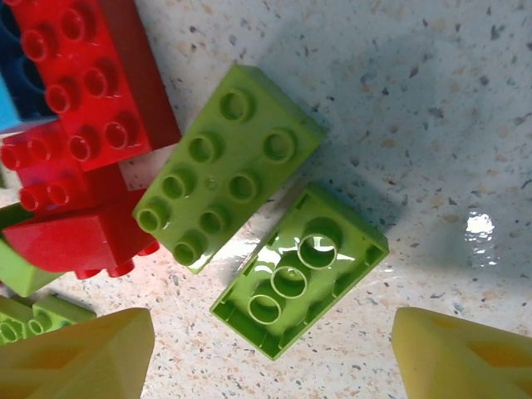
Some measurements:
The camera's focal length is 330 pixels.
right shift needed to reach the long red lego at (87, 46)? no
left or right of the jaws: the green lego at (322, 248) right
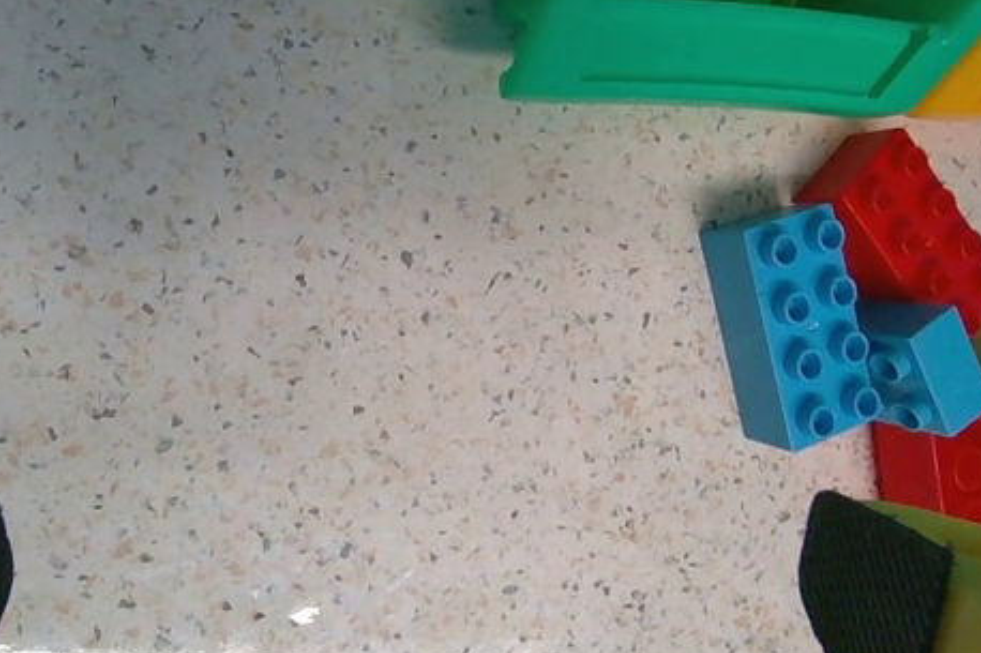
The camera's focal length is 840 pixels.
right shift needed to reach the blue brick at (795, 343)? yes
